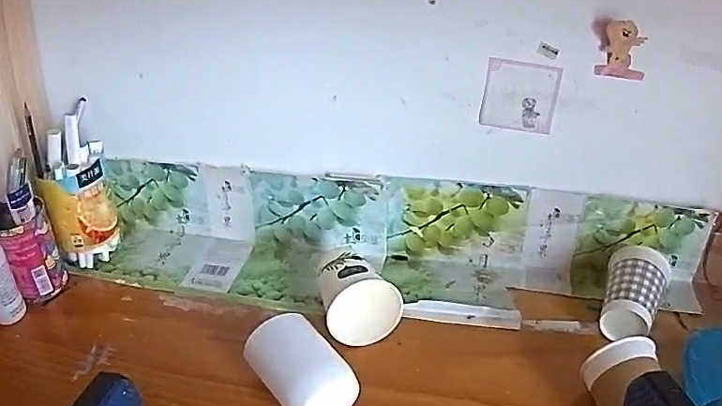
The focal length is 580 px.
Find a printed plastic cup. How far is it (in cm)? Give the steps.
Pixel: (362, 306)
Opposite edges: (350, 250), (372, 343)
Span in the image = sqrt((372 - 350)**2 + (343 - 250)**2) = 96 px
True span ~ 9.2 cm
Distance = focal length * true span / span in the image = 580 * 9.2 / 96 = 55.6 cm
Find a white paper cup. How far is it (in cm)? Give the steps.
Pixel: (305, 373)
Opposite edges: (273, 394), (329, 345)
Span in the image = sqrt((329 - 273)**2 + (394 - 345)**2) = 74 px
True span ~ 6.1 cm
Distance = focal length * true span / span in the image = 580 * 6.1 / 74 = 47.8 cm
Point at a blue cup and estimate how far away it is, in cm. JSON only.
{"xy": [721, 386], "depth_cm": 40.9}
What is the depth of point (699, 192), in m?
0.556
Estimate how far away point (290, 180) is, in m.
0.630
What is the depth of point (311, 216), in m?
0.650
